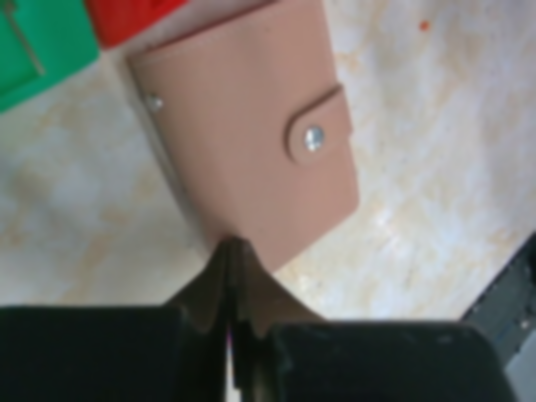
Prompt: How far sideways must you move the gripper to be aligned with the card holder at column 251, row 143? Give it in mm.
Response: 6 mm to the right

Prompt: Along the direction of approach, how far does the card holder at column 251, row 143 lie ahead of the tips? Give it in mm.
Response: ~27 mm

